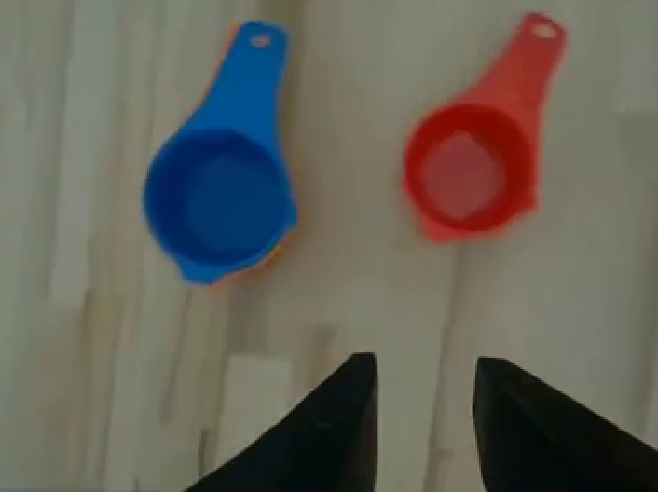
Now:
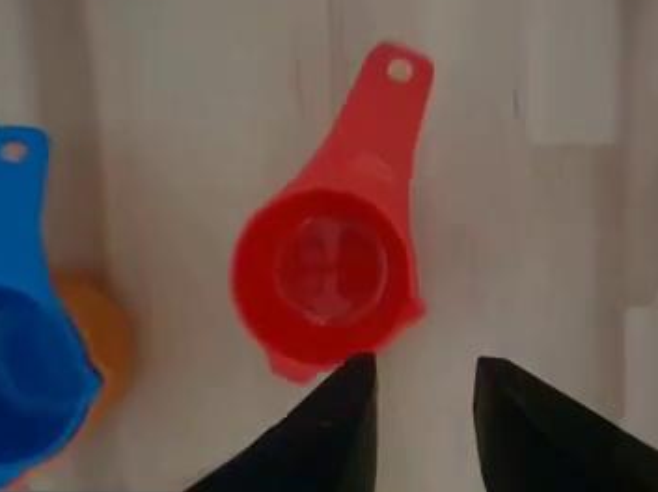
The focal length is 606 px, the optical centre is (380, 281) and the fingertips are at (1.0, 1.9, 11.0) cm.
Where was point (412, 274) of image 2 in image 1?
[532, 175]
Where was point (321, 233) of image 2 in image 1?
[465, 143]
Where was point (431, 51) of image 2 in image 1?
[561, 27]
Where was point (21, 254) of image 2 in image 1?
[258, 113]
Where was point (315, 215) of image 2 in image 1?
[464, 128]
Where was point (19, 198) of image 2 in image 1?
[262, 73]
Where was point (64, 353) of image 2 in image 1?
[273, 191]
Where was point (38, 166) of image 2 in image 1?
[278, 53]
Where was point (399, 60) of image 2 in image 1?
[543, 25]
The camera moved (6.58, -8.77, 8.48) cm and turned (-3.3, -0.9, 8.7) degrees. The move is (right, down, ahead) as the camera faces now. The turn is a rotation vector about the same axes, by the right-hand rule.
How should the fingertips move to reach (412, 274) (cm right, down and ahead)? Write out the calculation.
Same point in image 1: (532, 175)
Lens distortion: small
With the camera's turn undone = (532, 175) rotated by (3.3, 0.9, -8.7) degrees = (523, 115)
Parallax in y = 115 - 274 = -159 px
Pixels from centre = 115 - 281 = -166 px
Depth = (focal length * move down - pixels from centre * move ahead) / parallax = (606 * (-8.77) - (-166) * 8.48) / (-159) = (-5314.62 - (-1407.68)) / (-159) = -3906.94 / (-159) = 24.6 cm
Right of the camera = (x - centre x) * depth / focal length = (412 - 380) * 24.6 / 606 = 1.3 cm
Down from the camera = (y - centre y) * depth / focal length = (274 - 281) * 24.6 / 606 = -0.3 cm
From the fingertips = (right, down, depth) - fingertips = (1.3, -0.3, 24.6) - (1.0, 1.9, 11.0) = (0.3, -2.2, 13.6) cm
Is that point where the fingertips would close? no
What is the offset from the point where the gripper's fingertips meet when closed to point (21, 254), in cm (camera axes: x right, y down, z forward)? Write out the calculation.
Same point in image 1: (258, 113)
Lens distortion: small
With the camera's turn undone = (258, 113) rotated by (3.3, 0.9, -8.7) degrees = (239, 96)
Parallax in x = 239 - 21 = 218 px
Pixels from centre = 239 - 380 = -141 px
Depth = (focal length * move right - pixels from centre * move ahead) / parallax = (606 * 6.58 - (-141) * 8.48) / 218 = (3987.48 - (-1195.68)) / 218 = 5183.16 / 218 = 23.8 cm
Right of the camera: about -14.3 cm
Down from the camera: about -1.1 cm
From the fingertips = (right, down, depth) - fingertips = (-14.3, -1.1, 23.8) - (1.0, 1.9, 11.0) = (-15.3, -3.0, 12.8) cm
Is that point where the fingertips would close? no
